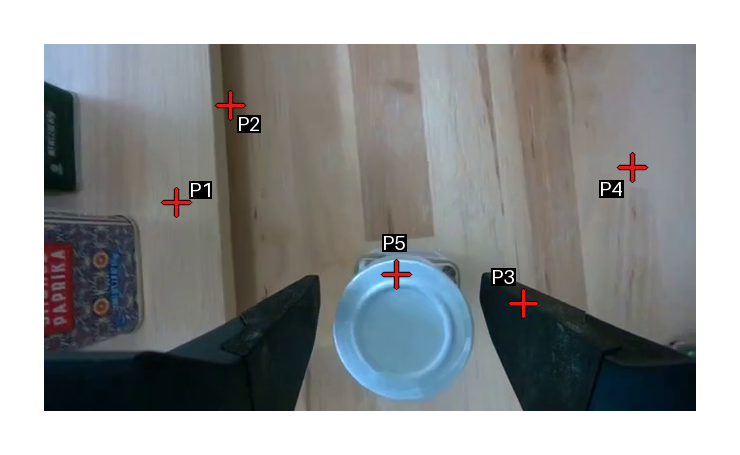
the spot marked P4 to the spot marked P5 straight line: 18 cm.
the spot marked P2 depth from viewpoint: 22 cm.
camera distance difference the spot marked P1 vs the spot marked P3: 10 cm.
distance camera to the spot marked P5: 11 cm.
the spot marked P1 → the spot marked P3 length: 17 cm.
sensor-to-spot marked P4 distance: 19 cm.
